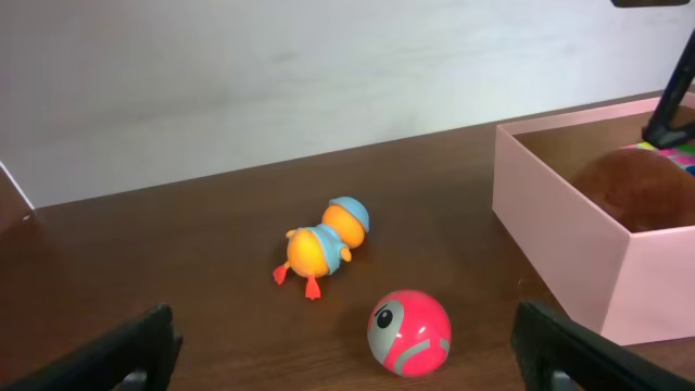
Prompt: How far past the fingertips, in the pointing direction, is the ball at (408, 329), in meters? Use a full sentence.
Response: Moving straight along its axis, the tool tip reaches the level of the ball at (408, 329) after 0.094 m.

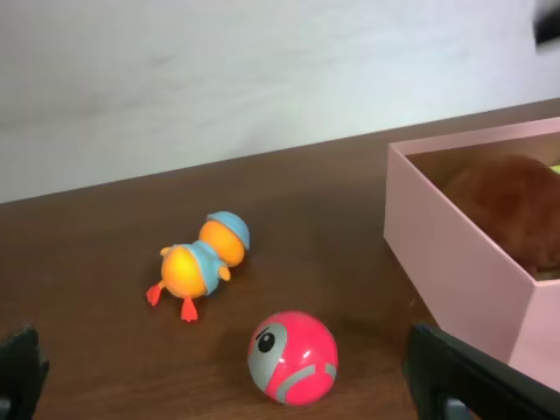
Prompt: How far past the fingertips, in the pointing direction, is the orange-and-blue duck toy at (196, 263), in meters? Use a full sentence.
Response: Moving straight along its axis, the tool tip reaches the level of the orange-and-blue duck toy at (196, 263) after 0.210 m.

